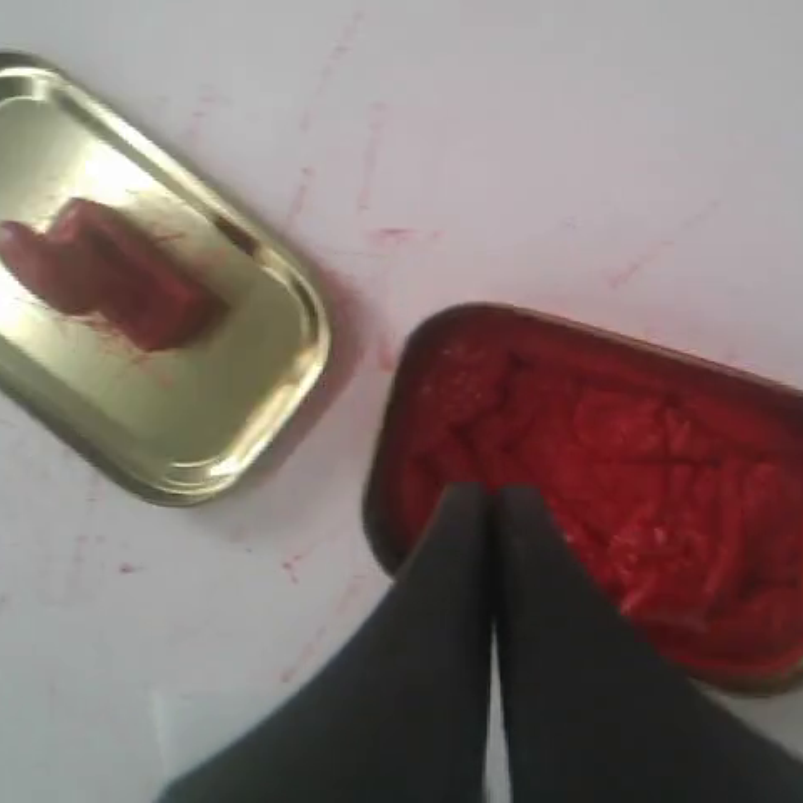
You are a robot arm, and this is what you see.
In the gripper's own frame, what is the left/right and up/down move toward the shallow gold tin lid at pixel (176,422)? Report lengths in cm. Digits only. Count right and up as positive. -9.1, -3.2
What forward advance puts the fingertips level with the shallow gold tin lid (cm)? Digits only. 12.8
